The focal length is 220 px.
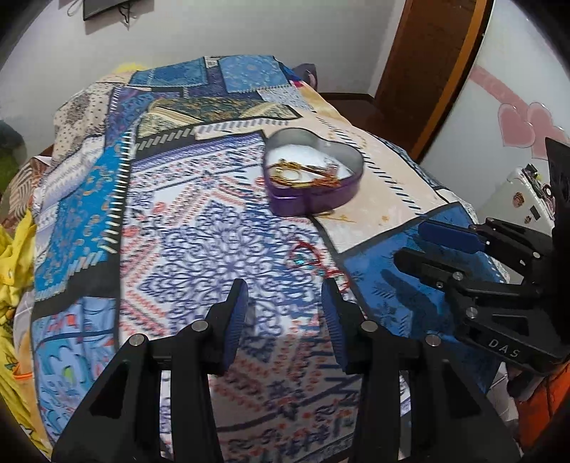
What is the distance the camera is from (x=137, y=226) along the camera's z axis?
0.164 metres

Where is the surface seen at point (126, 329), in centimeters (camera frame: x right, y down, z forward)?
(-10.1, 6.4, 10.2)

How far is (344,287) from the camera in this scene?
0.504 feet

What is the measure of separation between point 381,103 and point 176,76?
1910mm

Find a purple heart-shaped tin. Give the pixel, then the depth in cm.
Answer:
[314,192], 17.3 cm

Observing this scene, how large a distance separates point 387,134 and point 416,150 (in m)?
0.586

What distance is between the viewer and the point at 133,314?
0.113 meters

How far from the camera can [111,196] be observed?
173 millimetres

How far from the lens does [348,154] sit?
20.6cm

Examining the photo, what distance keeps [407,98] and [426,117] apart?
0.850 ft

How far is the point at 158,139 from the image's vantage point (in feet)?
0.744

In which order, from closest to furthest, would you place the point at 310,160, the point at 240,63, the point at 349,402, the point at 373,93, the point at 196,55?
the point at 349,402, the point at 310,160, the point at 240,63, the point at 196,55, the point at 373,93

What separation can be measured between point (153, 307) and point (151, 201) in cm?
11.4

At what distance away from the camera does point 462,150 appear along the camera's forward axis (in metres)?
0.790

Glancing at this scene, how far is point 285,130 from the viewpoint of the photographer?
8.69 inches

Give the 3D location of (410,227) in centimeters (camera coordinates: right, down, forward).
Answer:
(11.6, -0.2, 17.9)

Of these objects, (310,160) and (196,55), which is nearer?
(310,160)

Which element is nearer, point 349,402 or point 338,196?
point 349,402
